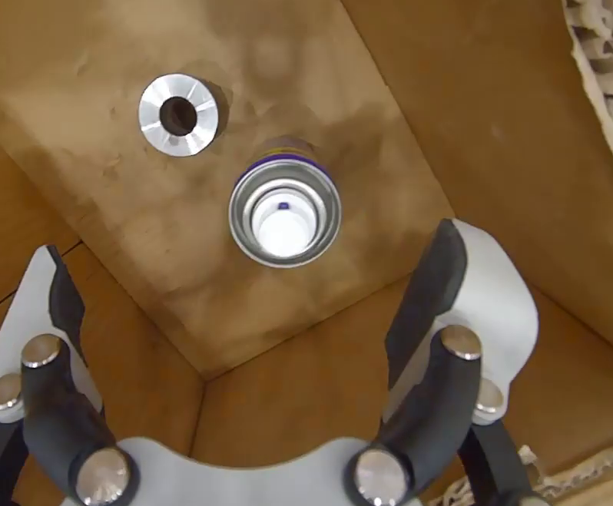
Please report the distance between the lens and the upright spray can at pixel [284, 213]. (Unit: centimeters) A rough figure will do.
It's 13 cm away.
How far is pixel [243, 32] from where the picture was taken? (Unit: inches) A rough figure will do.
It's 8 in away.
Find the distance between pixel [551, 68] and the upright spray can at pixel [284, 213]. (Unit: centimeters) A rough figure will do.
9 cm
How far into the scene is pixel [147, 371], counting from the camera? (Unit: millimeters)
244 mm, roughly.
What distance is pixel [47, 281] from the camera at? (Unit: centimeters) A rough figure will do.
Estimated at 9 cm.
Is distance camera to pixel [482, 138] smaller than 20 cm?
Yes
